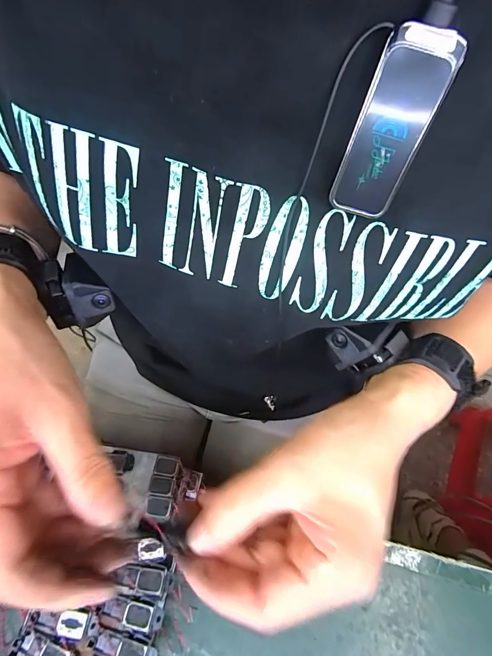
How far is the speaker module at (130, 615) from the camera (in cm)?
21.0
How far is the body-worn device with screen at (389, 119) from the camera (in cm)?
13.7
